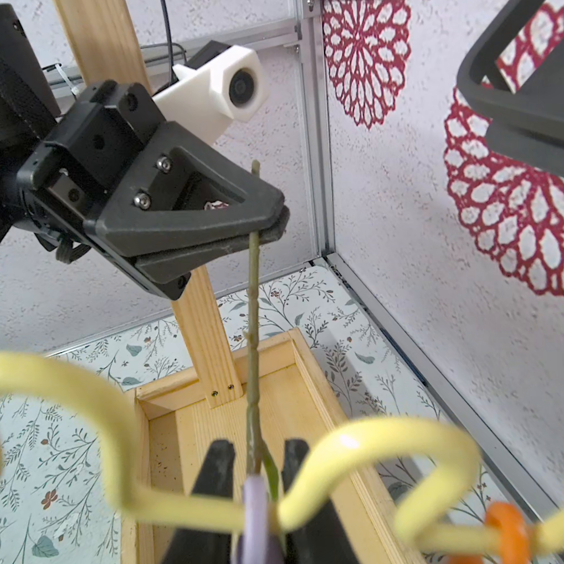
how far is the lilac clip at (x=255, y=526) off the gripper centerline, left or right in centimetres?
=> Left: 0.1 cm.
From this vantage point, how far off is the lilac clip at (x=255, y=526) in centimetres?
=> Around 6.7 cm.
